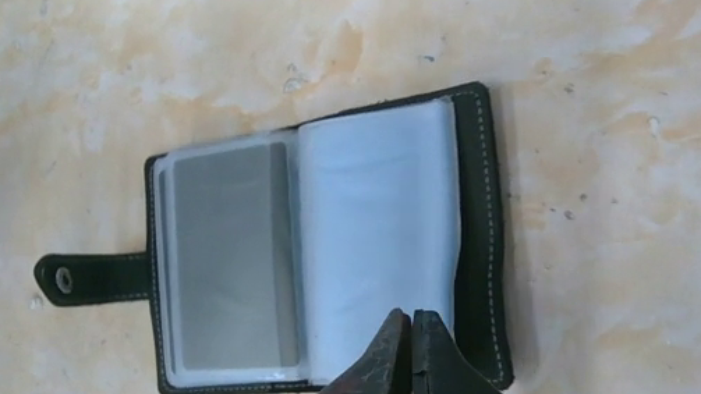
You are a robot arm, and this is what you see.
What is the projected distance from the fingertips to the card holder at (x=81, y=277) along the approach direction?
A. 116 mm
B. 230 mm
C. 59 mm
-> C. 59 mm
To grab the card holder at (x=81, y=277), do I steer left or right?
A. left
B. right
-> A. left
